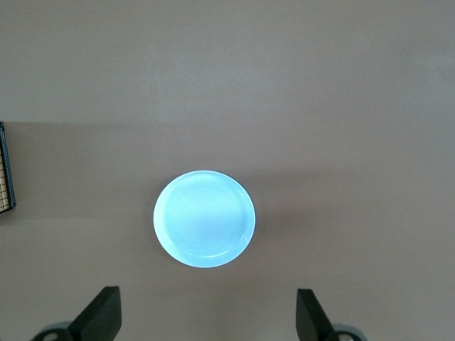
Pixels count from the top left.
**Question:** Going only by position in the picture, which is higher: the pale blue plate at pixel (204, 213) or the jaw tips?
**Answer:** the pale blue plate at pixel (204, 213)

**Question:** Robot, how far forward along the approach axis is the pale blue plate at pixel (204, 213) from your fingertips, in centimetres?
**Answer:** approx. 39.0 cm

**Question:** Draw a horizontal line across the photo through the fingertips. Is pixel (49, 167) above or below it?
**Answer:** above

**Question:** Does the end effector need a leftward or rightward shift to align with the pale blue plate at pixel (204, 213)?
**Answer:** left

